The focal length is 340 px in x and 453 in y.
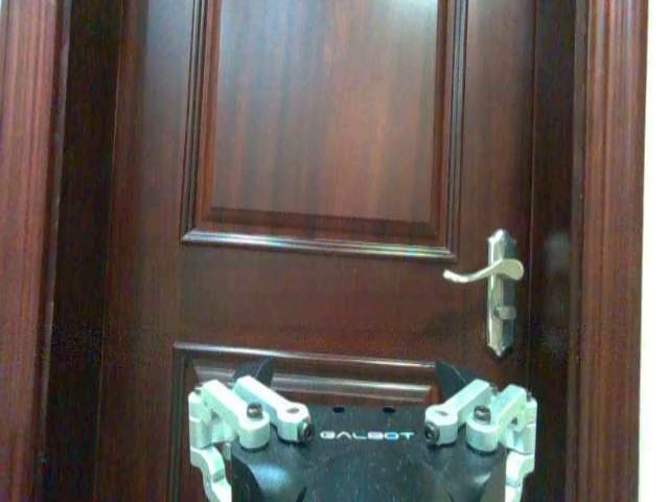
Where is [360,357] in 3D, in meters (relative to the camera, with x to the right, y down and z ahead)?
(0.031, 0.118, 0.530)

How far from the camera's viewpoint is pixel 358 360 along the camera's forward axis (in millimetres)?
530

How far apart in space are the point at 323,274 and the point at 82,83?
402mm

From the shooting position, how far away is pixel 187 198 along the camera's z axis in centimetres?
54.4

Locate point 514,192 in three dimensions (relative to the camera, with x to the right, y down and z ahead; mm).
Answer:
(276, -75, 534)

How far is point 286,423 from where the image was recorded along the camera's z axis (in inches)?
5.26

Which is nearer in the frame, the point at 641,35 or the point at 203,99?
the point at 641,35

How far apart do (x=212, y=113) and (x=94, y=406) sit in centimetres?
38.8

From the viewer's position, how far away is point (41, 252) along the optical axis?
436 mm

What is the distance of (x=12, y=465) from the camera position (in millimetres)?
425

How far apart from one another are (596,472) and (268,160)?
1.776 ft

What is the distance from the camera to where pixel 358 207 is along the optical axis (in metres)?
0.539

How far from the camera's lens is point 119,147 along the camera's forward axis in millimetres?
544

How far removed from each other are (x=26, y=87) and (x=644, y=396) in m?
0.847

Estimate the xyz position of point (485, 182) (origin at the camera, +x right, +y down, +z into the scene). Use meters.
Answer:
(0.230, -0.088, 0.536)

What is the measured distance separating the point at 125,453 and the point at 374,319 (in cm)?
42.4

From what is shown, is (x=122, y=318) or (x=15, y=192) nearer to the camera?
(x=15, y=192)

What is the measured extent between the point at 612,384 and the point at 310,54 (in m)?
0.539

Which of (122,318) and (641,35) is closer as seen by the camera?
(641,35)

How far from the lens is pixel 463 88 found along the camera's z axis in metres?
0.542

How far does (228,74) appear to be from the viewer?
551mm
